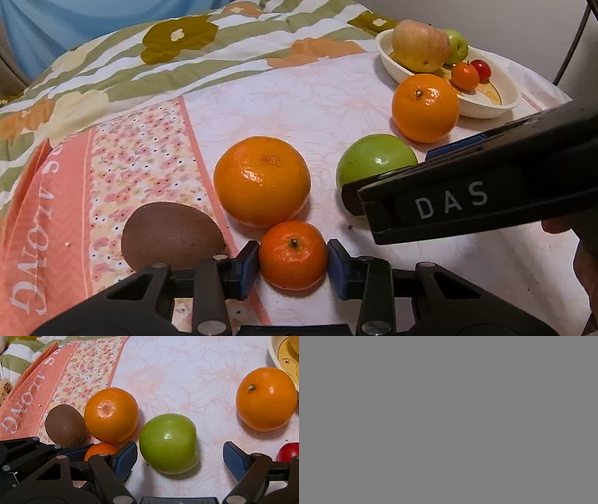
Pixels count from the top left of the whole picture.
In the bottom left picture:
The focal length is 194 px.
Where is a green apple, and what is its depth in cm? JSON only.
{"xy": [168, 443], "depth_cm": 14.4}
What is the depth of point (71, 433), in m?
0.186
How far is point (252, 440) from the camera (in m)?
0.179
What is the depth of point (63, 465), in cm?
7.4
